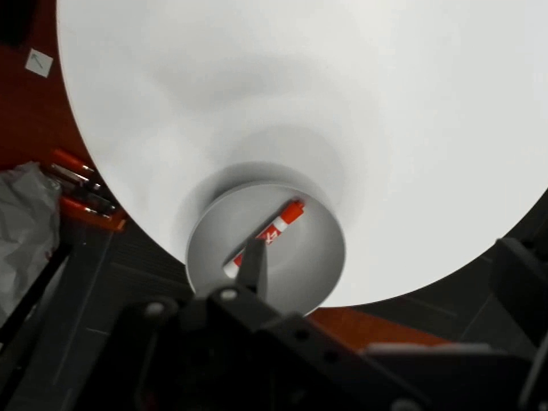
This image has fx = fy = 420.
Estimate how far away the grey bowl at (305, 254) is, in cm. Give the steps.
Real size ≈ 16.8 cm
Edge pixels: (195, 228), (344, 263)
Size in the image = sqrt((344 - 195)^2 + (263 - 228)^2) = 153 px
Depth = focal length * real size / size in the image = 420 * 16.8 / 153 = 46.1 cm
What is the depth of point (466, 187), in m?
0.55
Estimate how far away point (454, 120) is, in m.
0.50
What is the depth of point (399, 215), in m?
0.55
